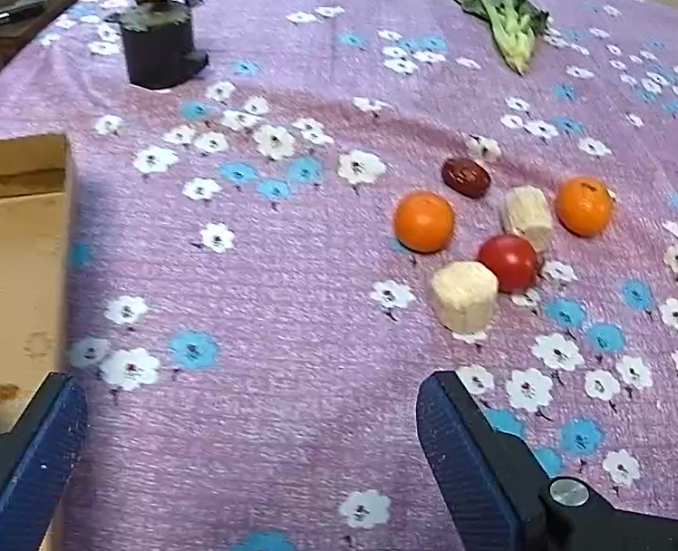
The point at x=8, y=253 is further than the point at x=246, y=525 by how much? 6 cm
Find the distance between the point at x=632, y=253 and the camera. 32 cm
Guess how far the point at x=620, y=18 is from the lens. 59 cm
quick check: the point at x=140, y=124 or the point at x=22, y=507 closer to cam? the point at x=22, y=507
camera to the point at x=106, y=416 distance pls 22 cm
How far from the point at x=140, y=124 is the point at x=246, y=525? 27 cm
